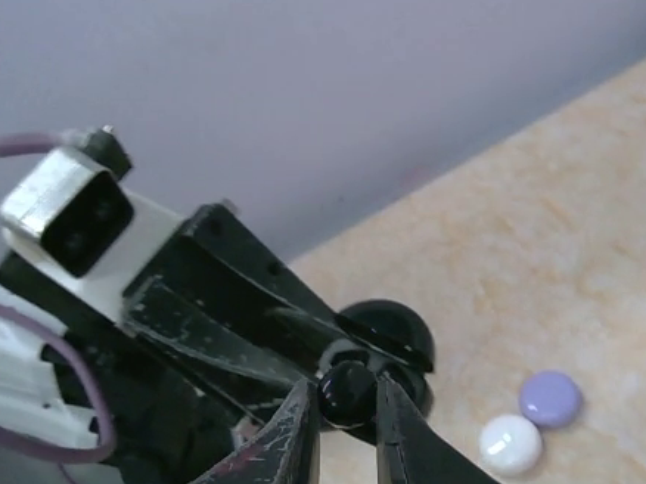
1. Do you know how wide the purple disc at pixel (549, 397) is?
2.0 in.
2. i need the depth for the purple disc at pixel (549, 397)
18.4 in.
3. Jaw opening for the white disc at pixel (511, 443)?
1.9 in.
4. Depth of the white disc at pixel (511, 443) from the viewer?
18.0 in.
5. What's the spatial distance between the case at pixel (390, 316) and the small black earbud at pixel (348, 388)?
3.1 in.
